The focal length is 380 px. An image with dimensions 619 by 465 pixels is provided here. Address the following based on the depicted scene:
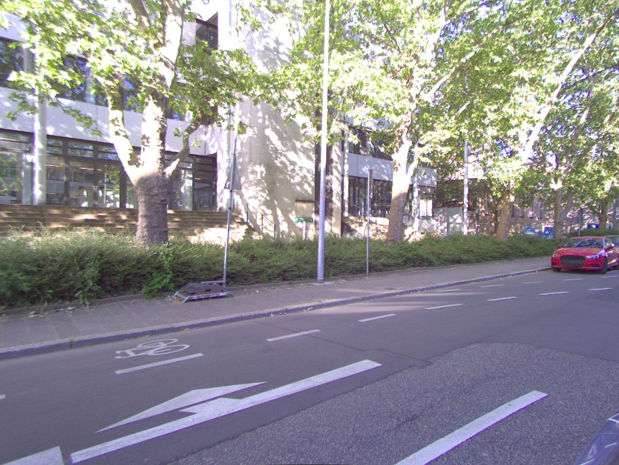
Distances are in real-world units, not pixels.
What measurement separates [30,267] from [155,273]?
207 centimetres

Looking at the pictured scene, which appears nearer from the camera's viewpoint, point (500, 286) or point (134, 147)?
point (134, 147)

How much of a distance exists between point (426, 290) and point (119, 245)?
24.7ft

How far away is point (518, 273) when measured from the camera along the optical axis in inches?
565

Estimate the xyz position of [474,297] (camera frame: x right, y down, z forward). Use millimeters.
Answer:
(3819, 1452, 8871)

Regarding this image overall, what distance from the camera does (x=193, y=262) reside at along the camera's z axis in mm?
8484

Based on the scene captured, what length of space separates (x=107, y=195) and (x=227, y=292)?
1740cm

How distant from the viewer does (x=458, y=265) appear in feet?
50.3

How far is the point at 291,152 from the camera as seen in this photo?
20.1 m

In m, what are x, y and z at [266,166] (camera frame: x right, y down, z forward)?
(-2.16, -3.20, 19.16)

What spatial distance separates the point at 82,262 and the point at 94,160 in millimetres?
13711

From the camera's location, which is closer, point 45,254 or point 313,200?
point 45,254

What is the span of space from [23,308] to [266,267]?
16.6 feet

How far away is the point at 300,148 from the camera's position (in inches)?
802

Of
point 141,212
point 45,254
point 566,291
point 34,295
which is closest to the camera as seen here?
point 34,295

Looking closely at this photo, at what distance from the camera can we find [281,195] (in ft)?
64.7

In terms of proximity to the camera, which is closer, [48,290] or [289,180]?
[48,290]

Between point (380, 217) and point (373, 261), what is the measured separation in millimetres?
14037

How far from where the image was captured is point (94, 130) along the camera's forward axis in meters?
10.8

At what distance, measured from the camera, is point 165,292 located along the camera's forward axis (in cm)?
802

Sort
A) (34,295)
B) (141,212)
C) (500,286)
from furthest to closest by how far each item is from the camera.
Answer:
(500,286), (141,212), (34,295)

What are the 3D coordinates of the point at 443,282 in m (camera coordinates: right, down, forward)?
(3.93, 1.40, 11.23)

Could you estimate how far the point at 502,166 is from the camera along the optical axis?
57.9 feet
